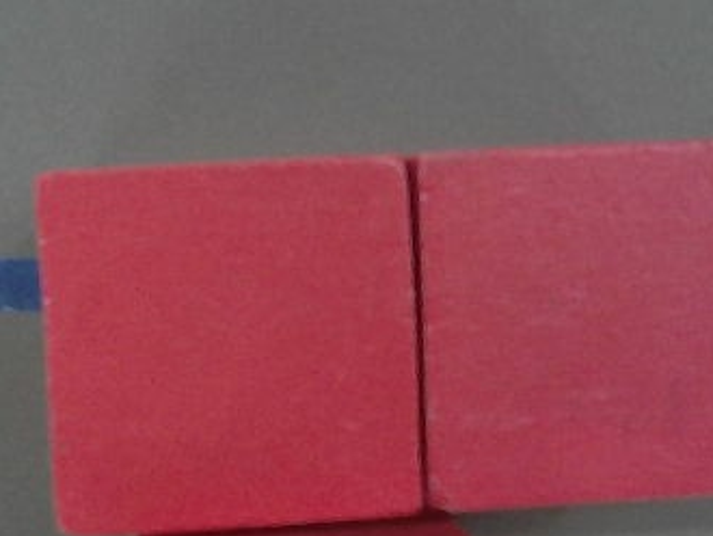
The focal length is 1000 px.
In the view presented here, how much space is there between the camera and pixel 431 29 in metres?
0.189

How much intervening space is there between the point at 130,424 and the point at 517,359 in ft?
0.178

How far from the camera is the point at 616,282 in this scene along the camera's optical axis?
0.476ft

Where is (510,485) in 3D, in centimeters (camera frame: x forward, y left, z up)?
(14.4, -2.1, -3.0)

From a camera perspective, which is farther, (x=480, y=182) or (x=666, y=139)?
(x=666, y=139)

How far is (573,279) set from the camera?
0.473 ft

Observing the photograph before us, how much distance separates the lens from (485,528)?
19.3 centimetres

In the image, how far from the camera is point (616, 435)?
14.6cm

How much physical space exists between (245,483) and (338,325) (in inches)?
1.00

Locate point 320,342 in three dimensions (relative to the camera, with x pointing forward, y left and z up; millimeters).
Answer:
(139, 5, -10)

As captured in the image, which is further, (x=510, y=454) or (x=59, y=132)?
(x=59, y=132)

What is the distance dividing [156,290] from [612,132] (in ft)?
0.328

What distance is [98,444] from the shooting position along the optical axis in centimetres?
13.4

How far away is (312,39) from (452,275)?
0.065 metres

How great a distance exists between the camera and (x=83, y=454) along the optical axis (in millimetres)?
134

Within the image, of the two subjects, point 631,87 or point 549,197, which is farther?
point 631,87

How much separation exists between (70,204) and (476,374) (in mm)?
61

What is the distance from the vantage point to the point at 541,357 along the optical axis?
0.472 ft

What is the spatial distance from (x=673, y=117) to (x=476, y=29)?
4.1cm

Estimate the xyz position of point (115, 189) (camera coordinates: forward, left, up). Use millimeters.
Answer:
(133, 33, 11)

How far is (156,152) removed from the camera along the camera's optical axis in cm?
18.1
